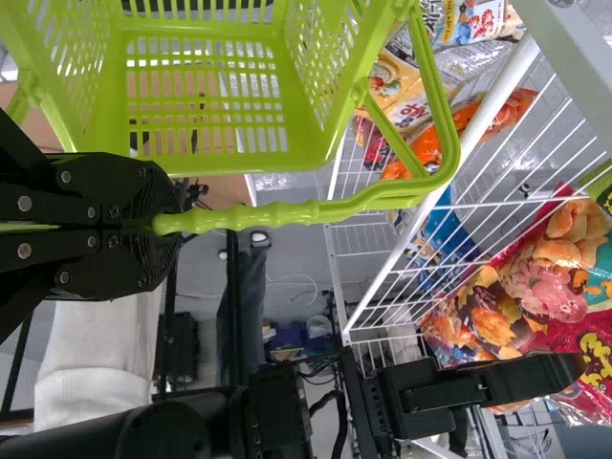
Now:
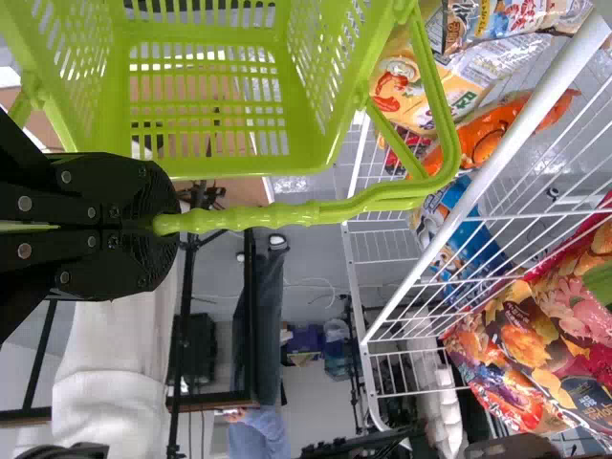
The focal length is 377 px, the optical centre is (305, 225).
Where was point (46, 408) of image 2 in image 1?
[25, 411]
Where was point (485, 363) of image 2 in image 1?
[458, 346]
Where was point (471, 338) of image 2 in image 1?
[446, 323]
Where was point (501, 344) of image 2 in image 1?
[472, 326]
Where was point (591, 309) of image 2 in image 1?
[547, 288]
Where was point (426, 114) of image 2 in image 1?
[401, 113]
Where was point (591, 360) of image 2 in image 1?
[548, 335]
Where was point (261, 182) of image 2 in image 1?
[243, 179]
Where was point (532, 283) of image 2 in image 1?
[498, 268]
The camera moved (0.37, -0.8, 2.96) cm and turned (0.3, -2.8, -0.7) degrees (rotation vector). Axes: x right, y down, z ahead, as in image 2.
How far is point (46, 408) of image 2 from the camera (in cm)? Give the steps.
Same point in image 1: (25, 411)
Lens distortion: small
With the camera's turn undone = (25, 411) rotated by (-0.3, 2.8, 0.7) degrees = (50, 404)
Shift in x = 50 - 46 = 4 px, too small to triangulate
Estimated depth ≈ 155.3 cm
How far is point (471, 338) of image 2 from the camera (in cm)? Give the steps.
Same point in image 1: (446, 323)
Lens distortion: small
With the camera's turn undone = (446, 323) rotated by (-0.3, 2.8, 0.7) degrees = (466, 329)
Shift in y = 329 - 338 = -9 px, too small to triangulate
Estimated depth ≈ 60.8 cm
